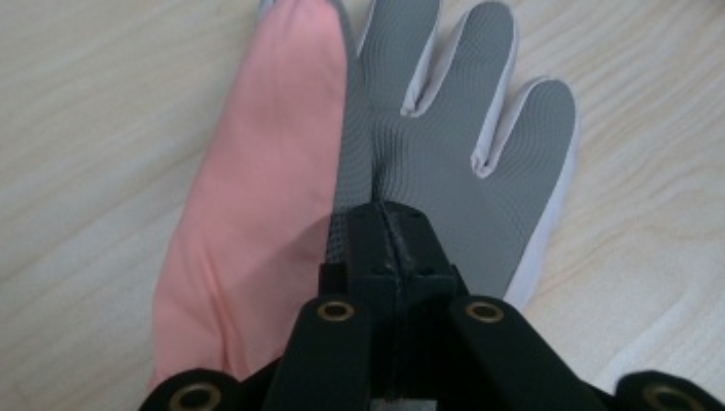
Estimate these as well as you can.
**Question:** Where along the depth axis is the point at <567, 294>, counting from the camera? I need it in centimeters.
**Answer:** 15.4 centimeters

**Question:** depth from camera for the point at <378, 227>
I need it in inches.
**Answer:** 3.7 inches

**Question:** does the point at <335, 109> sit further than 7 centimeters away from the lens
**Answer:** Yes

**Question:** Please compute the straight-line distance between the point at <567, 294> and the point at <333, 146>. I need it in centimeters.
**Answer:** 9.9 centimeters

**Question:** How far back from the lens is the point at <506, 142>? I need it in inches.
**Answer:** 5.8 inches

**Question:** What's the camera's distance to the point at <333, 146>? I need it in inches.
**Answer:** 4.3 inches

